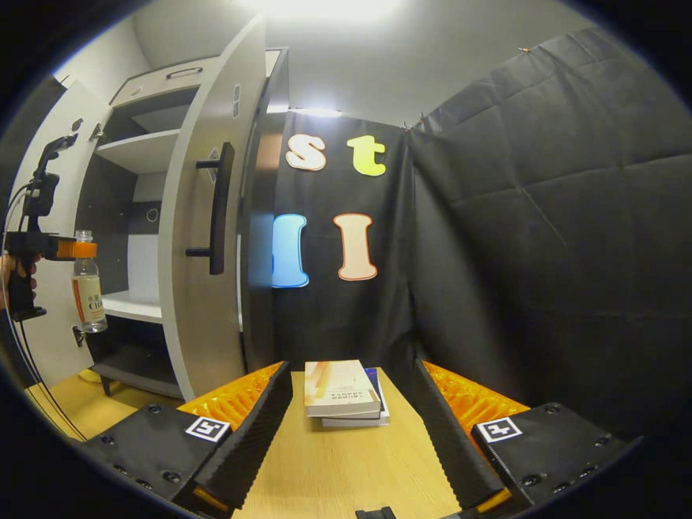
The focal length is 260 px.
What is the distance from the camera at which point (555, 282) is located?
1.642 feet

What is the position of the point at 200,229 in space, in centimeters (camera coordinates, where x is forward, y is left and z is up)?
(25.0, 16.6, 3.9)

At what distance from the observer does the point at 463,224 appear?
33.82 inches

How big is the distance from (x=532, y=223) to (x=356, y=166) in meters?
0.85

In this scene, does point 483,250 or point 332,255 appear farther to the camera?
point 332,255

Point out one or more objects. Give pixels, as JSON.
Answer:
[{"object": "wooden table", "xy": [337, 474]}]

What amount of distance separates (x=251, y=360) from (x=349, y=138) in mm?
1197

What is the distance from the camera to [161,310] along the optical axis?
7.23 inches

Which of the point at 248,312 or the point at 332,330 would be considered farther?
the point at 332,330

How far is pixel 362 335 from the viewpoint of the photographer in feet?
3.46

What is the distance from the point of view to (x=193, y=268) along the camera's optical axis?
23.6cm

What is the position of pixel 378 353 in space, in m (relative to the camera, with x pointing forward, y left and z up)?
(1.074, -0.147, -0.489)

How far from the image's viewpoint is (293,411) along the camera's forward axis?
58.2 cm

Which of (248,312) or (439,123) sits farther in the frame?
(439,123)

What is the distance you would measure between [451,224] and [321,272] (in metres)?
0.57

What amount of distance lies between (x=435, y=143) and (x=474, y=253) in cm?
62.7

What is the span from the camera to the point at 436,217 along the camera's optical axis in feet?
3.29

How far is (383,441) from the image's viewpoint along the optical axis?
0.46 metres
